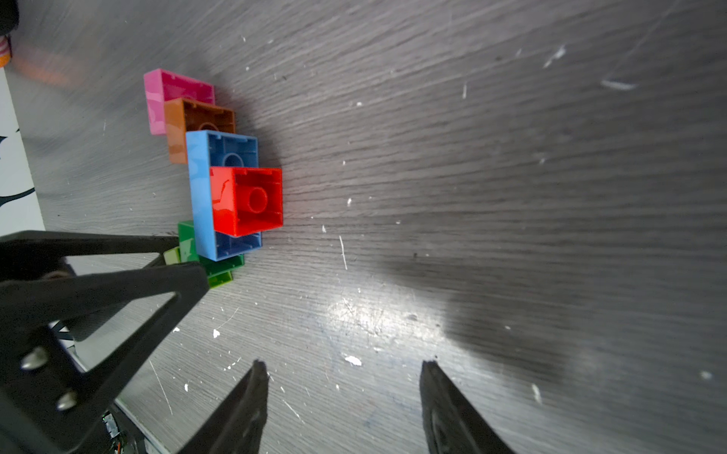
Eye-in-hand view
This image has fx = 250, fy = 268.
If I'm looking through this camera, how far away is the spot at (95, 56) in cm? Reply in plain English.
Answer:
The distance between the lens and the spot at (95, 56) is 25.8 centimetres.
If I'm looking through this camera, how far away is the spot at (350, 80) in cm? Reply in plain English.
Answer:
The distance between the lens and the spot at (350, 80) is 11.2 centimetres.
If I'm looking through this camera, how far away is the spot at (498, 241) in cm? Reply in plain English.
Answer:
The distance between the lens and the spot at (498, 241) is 9.2 centimetres.
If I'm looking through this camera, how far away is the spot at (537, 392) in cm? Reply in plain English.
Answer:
The distance between the lens and the spot at (537, 392) is 9.3 centimetres.
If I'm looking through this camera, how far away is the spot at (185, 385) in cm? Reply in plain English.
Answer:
The distance between the lens and the spot at (185, 385) is 27.7 centimetres.
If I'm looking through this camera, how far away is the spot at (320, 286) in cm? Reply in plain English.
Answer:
The distance between the lens and the spot at (320, 286) is 14.4 centimetres.
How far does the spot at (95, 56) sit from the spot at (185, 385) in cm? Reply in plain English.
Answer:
The actual distance between the spot at (185, 385) and the spot at (95, 56) is close to 33.3 centimetres.
